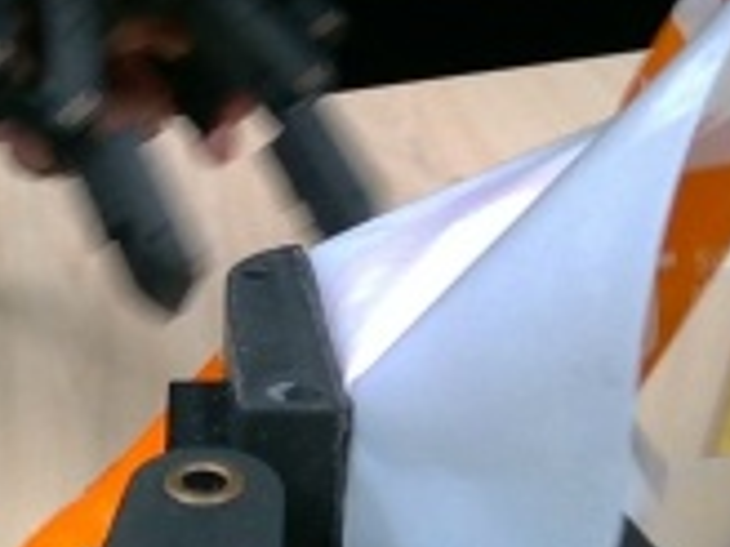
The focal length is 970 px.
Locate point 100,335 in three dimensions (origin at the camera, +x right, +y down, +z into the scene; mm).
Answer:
(-114, 27, 404)

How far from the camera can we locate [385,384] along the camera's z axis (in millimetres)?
79

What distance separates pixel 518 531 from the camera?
0.063m

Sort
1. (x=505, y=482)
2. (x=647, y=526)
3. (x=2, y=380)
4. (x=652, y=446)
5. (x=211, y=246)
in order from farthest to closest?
(x=211, y=246) → (x=2, y=380) → (x=652, y=446) → (x=647, y=526) → (x=505, y=482)

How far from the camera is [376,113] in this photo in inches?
22.01

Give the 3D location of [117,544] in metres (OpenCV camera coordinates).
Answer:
(-0.016, 0.018, 0.062)

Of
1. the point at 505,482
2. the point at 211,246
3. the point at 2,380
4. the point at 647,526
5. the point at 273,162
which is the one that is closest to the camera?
the point at 505,482

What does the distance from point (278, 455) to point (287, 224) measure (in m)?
0.394

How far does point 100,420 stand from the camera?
1.197 feet

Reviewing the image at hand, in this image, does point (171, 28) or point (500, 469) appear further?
point (171, 28)

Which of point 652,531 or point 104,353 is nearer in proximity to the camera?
point 652,531

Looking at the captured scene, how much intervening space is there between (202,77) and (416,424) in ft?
0.688

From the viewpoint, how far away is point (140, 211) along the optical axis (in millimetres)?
198

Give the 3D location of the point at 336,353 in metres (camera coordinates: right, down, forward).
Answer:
(-0.003, 0.008, 0.093)

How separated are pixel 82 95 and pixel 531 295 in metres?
0.162

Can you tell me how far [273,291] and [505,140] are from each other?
446mm

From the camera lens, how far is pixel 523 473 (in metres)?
0.064

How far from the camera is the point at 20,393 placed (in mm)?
375

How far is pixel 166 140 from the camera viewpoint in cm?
53.7

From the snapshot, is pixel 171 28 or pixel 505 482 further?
pixel 171 28

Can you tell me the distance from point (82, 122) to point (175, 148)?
32.9 centimetres

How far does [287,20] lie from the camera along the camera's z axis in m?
0.254
